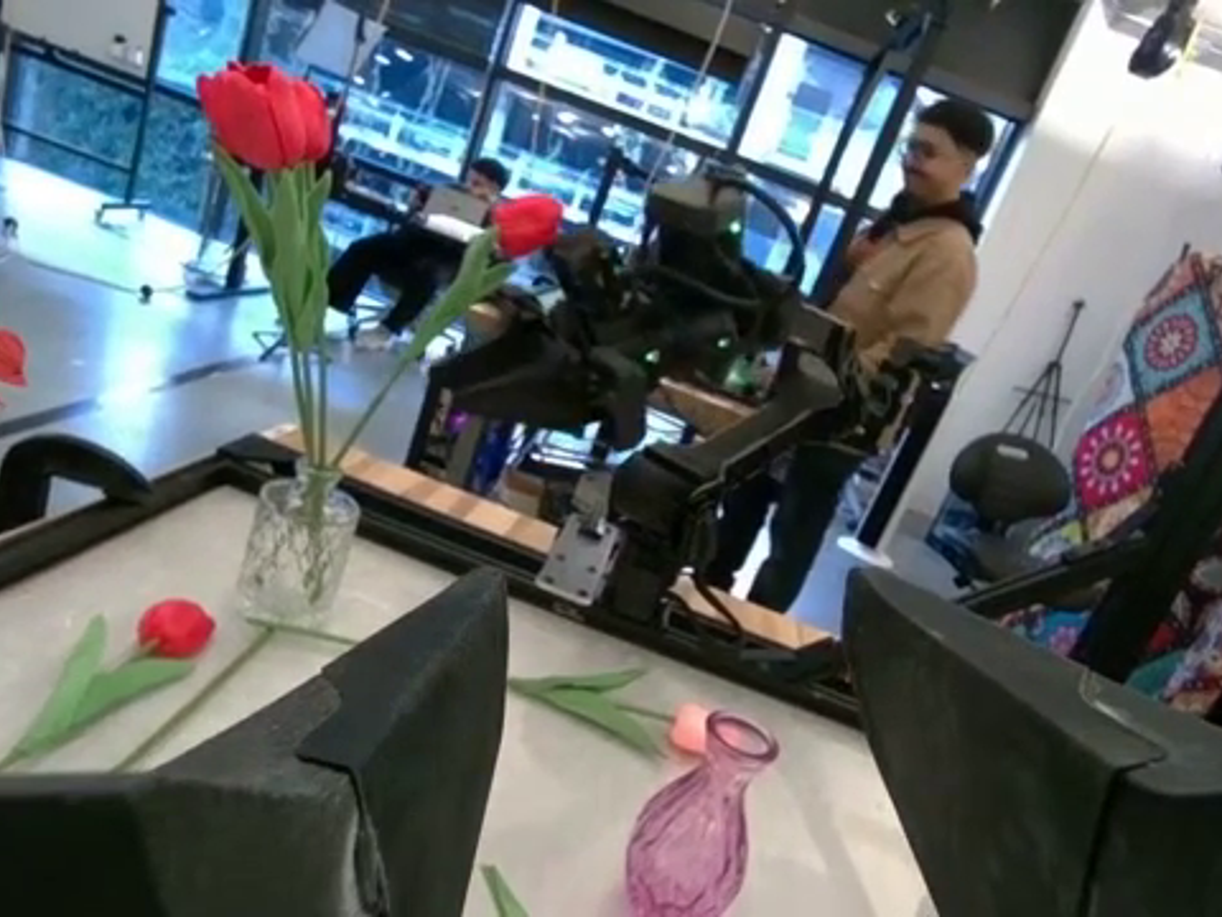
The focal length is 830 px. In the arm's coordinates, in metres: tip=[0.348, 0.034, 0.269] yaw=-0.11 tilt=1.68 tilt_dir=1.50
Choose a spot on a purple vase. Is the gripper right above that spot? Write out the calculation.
Purple vase: at (686, 849)
Going straight down, the gripper lands: below the image
Gap right in the image ≈ 0.110 m
Gap up in the image ≈ 0.244 m
Image right, in the arm's axes = (cos(yaw), sin(yaw)) = (cos(-0.11), sin(-0.11)) = (0.994, -0.110)
Image up, in the arm's axes = (-sin(yaw), cos(yaw)) = (0.110, 0.994)
Move = gap right × image right + gap up × image up = 0.110 × (0.994, -0.110) + 0.244 × (0.110, 0.994) = (0.136, 0.230) m
Target = tip + move = (0.348, 0.034) + (0.136, 0.230) = (0.484, 0.264) m
Length of the move = √(0.136² + 0.230²) = 0.267 m
Lined up (within 0.02 m)? 0.267 ≥ 0.02, so no
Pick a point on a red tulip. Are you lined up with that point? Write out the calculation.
Red tulip: at (263, 105)
Going straight down, the gripper lands: below the image
Gap right in the image ≈ -0.206 m
Gap up in the image ≈ 0.325 m
Image right, in the arm's axes = (cos(yaw), sin(yaw)) = (cos(-0.11), sin(-0.11)) = (0.994, -0.110)
Image up, in the arm's axes = (-sin(yaw), cos(yaw)) = (0.110, 0.994)
Move = gap right × image right + gap up × image up = -0.206 × (0.994, -0.110) + 0.325 × (0.110, 0.994) = (-0.169, 0.346) m
Target = tip + move = (0.348, 0.034) + (-0.169, 0.346) = (0.179, 0.380) m
Length of the move = √((-0.169)² + 0.346²) = 0.385 m
Lined up (within 0.02 m)? 0.385 ≥ 0.02, so no
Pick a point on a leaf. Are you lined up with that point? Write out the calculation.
Leaf: at (42, 737)
Going straight down, the gripper lands: below the image
Gap right in the image ≈ -0.195 m
Gap up in the image ≈ 0.238 m
Image right, in the arm's axes = (cos(yaw), sin(yaw)) = (cos(-0.11), sin(-0.11)) = (0.994, -0.110)
Image up, in the arm's axes = (-sin(yaw), cos(yaw)) = (0.110, 0.994)
Move = gap right × image right + gap up × image up = -0.195 × (0.994, -0.110) + 0.238 × (0.110, 0.994) = (-0.168, 0.258) m
Target = tip + move = (0.348, 0.034) + (-0.168, 0.258) = (0.180, 0.292) m
Length of the move = √((-0.168)² + 0.258²) = 0.308 m
Lined up (within 0.02 m)? 0.308 ≥ 0.02, so no
